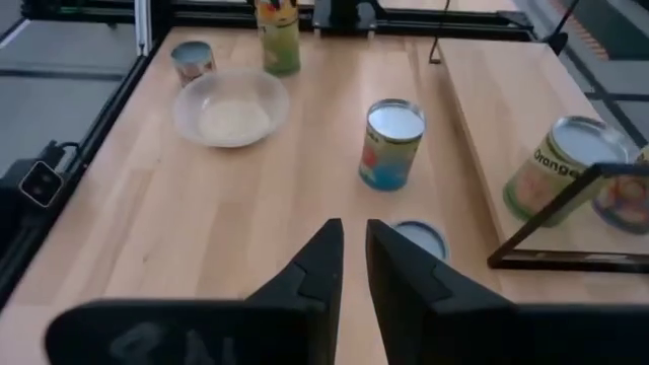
If a person has spotted the mixed-label can at (193, 56), is looking leftward in the picture the right advice for finding the small can at (395, 117)? no
When pixel columns are numbered from the right, which object has the smaller column index, the mixed-label can at (193, 56) or the small can at (395, 117)? the small can
